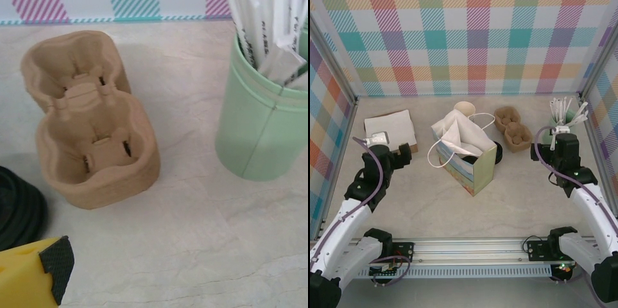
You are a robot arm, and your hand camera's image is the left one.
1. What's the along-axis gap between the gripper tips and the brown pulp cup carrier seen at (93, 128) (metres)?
About 0.187 m along the axis.
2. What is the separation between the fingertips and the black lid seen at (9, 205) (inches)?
I'd put it at 9.2 in.
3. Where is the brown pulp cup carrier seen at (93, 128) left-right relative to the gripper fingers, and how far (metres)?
Around 0.109 m to the left.
